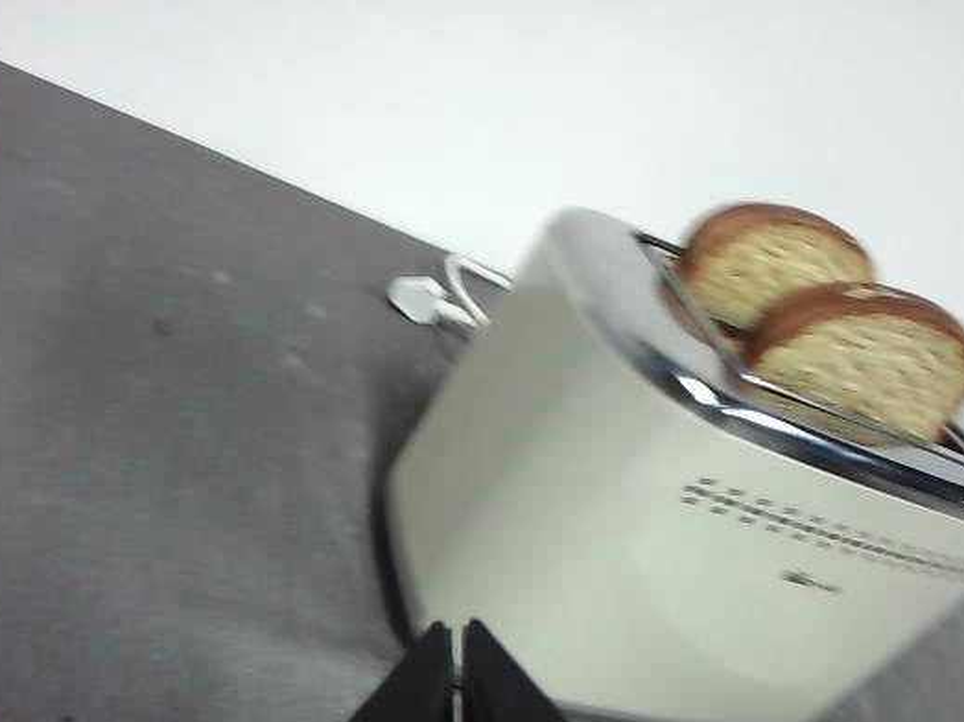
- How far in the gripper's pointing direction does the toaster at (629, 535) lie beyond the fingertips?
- Approx. 0.169 meters.
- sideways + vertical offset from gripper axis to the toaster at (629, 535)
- 0.061 meters to the right, then 0.068 meters down.
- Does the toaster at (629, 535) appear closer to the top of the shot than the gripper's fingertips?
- Yes.
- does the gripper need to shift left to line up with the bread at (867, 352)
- No.
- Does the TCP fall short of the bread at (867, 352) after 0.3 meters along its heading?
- No.
